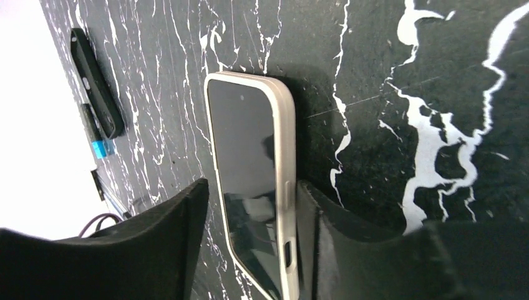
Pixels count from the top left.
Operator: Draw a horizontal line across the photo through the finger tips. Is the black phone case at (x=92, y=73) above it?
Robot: Yes.
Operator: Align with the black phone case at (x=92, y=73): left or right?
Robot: Left for the black phone case.
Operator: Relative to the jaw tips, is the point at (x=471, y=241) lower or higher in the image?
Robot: In the image, the point at (x=471, y=241) appears lower than the jaw tips.
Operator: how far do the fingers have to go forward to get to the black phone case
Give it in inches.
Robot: The black phone case: 9.2 inches.
